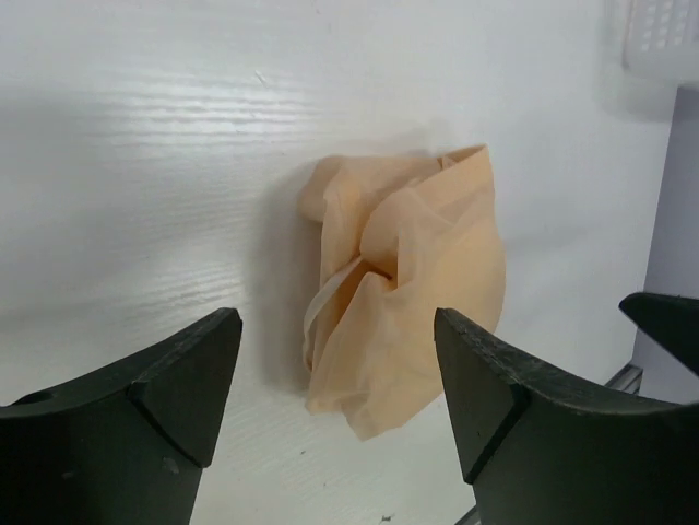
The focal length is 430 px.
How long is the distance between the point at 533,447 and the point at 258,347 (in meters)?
0.166

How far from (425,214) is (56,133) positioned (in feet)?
0.481

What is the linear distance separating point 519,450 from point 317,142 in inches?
6.83

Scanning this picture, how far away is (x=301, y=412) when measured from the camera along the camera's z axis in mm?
244

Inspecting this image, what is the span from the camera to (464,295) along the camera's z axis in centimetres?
22.7

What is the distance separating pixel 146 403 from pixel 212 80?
0.456 ft

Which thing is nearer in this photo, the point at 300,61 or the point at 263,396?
the point at 300,61

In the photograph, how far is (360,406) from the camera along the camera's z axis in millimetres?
219

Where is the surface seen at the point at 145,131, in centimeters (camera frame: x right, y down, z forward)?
(-7.9, -5.2, 16.2)

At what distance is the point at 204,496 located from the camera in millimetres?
214

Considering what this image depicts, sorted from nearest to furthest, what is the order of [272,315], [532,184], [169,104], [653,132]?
[169,104] → [272,315] → [532,184] → [653,132]

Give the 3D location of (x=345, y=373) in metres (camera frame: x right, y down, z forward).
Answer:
(-0.003, 0.051, 0.207)

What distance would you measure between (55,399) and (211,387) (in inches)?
1.99

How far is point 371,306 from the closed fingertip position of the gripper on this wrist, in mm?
48

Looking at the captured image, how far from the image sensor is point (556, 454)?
6.2cm

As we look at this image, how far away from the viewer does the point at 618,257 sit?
52.7cm

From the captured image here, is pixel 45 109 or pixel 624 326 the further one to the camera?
pixel 624 326

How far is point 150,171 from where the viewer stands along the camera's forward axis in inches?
6.53

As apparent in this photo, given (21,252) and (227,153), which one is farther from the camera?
(227,153)

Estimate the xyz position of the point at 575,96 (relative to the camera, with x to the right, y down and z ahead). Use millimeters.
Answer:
(195, -150, 370)

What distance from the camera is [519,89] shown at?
12.38 inches

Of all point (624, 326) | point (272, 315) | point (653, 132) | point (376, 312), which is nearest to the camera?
point (376, 312)

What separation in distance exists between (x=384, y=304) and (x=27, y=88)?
5.99 inches

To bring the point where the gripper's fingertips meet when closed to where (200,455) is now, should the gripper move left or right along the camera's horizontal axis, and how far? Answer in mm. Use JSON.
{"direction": "left", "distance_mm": 34}

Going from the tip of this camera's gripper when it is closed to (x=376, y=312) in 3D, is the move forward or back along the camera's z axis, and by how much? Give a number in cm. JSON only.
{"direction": "forward", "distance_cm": 4.6}

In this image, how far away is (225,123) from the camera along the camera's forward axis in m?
0.181

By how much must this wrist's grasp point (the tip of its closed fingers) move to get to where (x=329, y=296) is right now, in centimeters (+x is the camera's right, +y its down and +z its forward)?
(-0.5, -0.3, 5.2)
